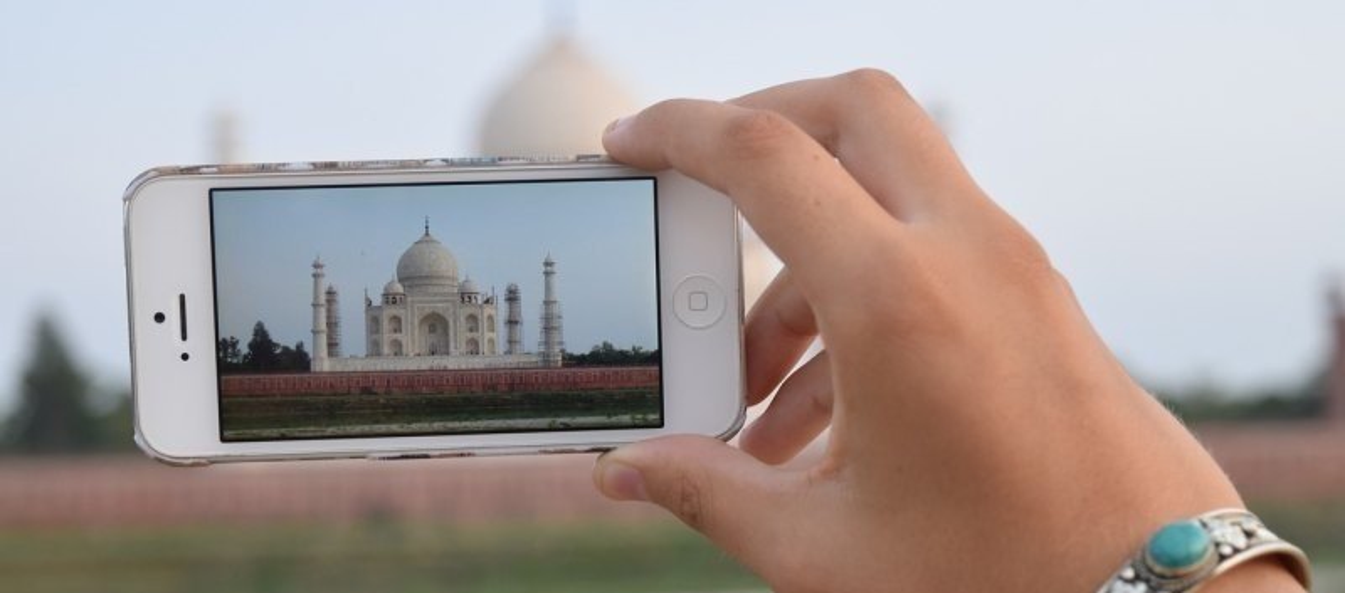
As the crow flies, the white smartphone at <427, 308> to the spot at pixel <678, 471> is 8.2 centimetres.
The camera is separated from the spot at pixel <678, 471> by 51.7 centimetres.
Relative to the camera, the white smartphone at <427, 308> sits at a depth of 57.5 centimetres.
